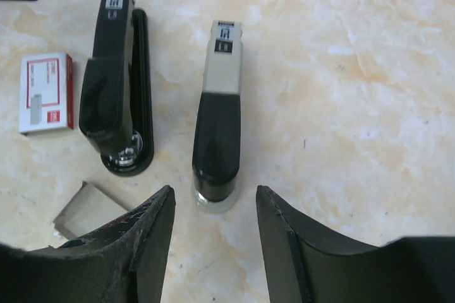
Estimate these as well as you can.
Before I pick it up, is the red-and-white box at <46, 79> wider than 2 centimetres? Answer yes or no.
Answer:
Yes.
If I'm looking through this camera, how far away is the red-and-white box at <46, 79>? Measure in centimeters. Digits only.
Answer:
22.7
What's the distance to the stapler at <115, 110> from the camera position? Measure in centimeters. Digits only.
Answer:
16.9
